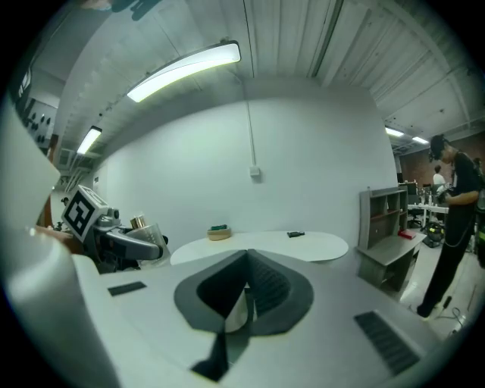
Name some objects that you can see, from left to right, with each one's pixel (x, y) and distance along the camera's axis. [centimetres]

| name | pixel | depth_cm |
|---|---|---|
| tan round basket | [213, 235] | 95.9 |
| white desk | [313, 246] | 62.9 |

